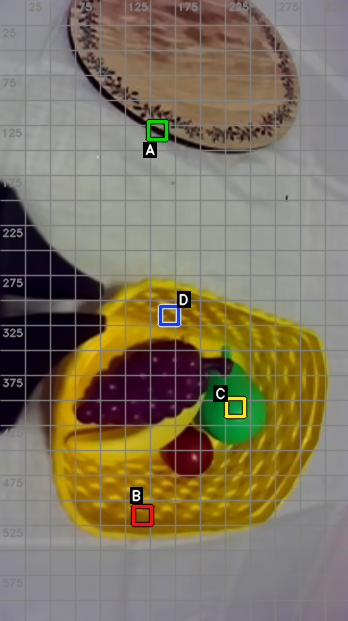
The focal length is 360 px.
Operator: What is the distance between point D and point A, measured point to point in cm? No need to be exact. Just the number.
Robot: 18
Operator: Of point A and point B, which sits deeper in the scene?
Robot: point A
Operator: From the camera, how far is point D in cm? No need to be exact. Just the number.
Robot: 28
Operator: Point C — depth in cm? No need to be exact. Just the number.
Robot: 31
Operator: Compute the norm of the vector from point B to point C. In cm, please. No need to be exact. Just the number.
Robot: 12
